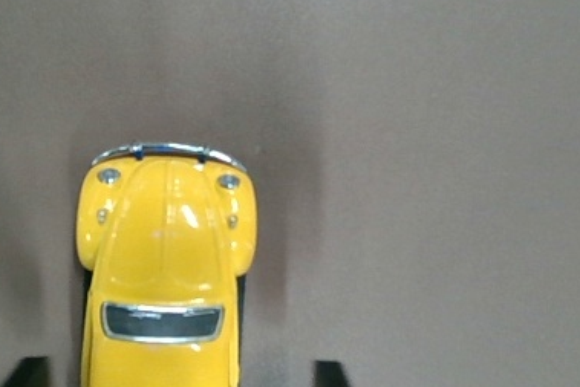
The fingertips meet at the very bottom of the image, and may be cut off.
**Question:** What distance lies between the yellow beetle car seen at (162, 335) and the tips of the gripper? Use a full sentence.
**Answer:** The yellow beetle car seen at (162, 335) lies roughly 3.3 cm from the fingertips.

